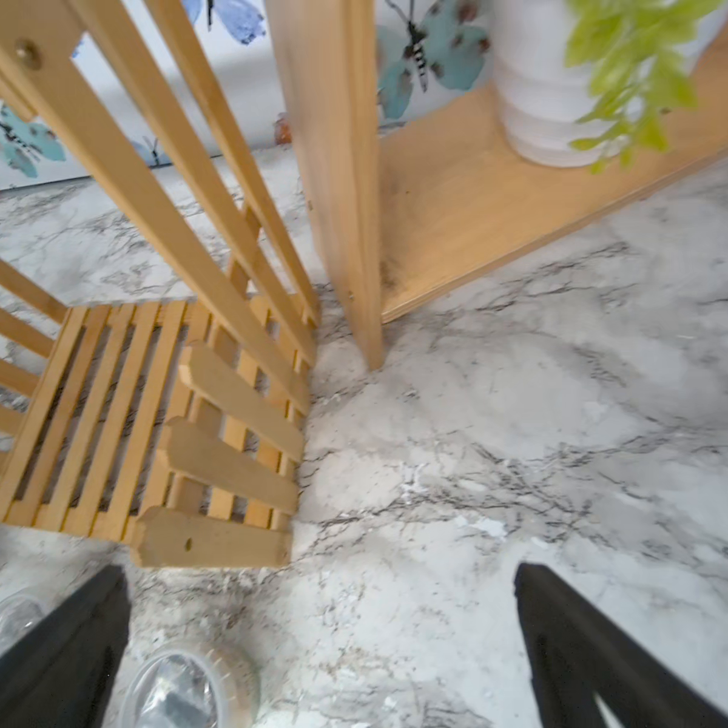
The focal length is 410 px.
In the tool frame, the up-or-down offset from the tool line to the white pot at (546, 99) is eleven centimetres up.
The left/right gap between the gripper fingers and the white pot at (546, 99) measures fourteen centimetres right.
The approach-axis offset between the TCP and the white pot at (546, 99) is twenty-two centimetres.
